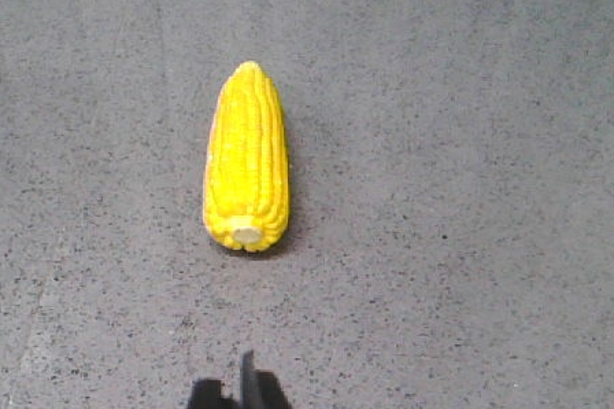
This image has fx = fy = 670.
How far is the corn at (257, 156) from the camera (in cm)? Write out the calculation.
Physical size: about 4.9 cm
Opposite edges: (207, 156), (287, 156)
Apparent size = 287 - 207 = 80 px
Distance from the camera = focal length * physical size / apparent size = 670 * 4.9 / 80 = 41.0 cm
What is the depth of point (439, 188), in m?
0.448
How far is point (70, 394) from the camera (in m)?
0.339
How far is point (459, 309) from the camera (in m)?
0.378
